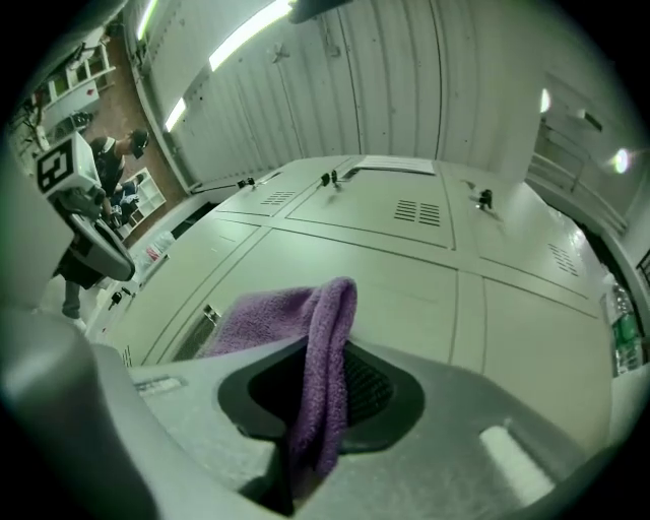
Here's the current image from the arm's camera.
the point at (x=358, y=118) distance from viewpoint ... 1.13 meters.
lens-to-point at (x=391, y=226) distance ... 0.20 meters.
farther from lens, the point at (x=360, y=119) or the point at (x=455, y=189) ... The point at (x=360, y=119).
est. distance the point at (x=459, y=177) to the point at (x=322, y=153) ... 1.71 meters.
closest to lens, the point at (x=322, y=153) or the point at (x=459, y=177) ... The point at (x=459, y=177).
